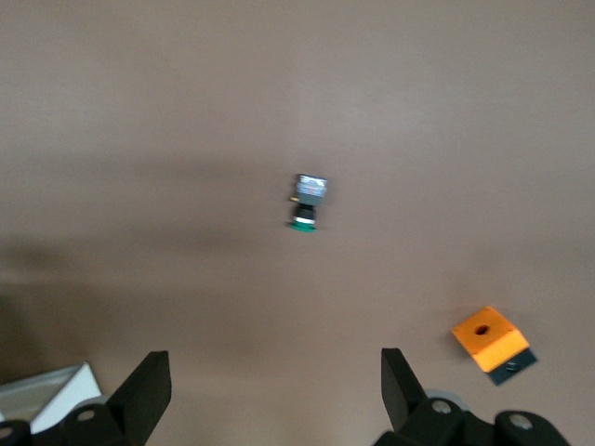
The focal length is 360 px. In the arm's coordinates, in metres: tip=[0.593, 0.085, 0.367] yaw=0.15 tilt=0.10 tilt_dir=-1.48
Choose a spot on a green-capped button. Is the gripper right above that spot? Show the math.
Green-capped button: at (307, 203)
Spot straight below the gripper: (291, 210)
Offset right in the picture ≈ 0.022 m
Offset up in the picture ≈ 0.015 m
Picture right, in the arm's axes = (cos(yaw), sin(yaw)) = (cos(0.15), sin(0.15)) = (0.989, 0.149)
Picture up, in the arm's axes = (-sin(yaw), cos(yaw)) = (-0.149, 0.989)
Move = offset right × picture right + offset up × picture up = 0.022 × (0.989, 0.149) + 0.015 × (-0.149, 0.989) = (0.020, 0.018) m
New position = tip + move = (0.593, 0.085) + (0.020, 0.018) = (0.613, 0.103) m
Distance to move = √(0.020² + 0.018²) = 0.027 m
Lined up (within 0.02 m)? 0.027 ≥ 0.02, so no
